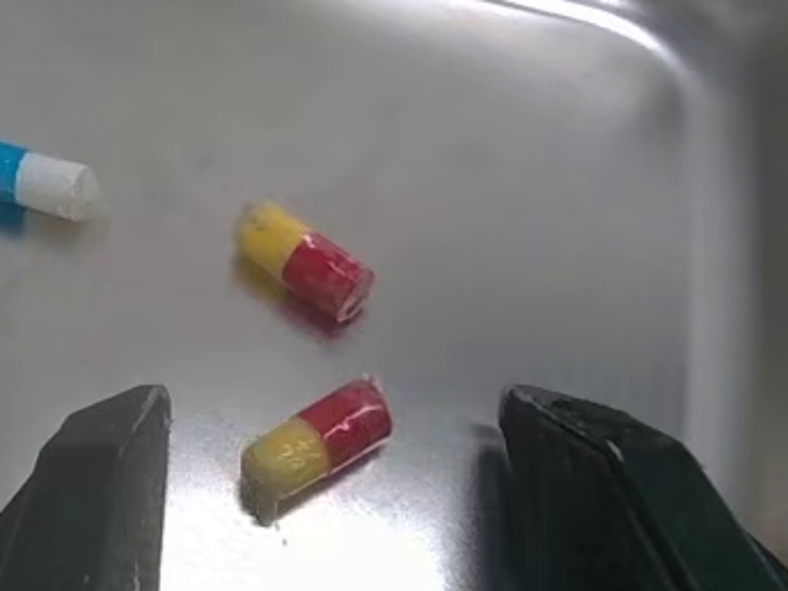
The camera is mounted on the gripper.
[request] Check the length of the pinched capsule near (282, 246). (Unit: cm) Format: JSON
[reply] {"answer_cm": 1.9}
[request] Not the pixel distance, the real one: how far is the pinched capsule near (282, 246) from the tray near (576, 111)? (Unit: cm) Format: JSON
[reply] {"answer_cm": 5.8}
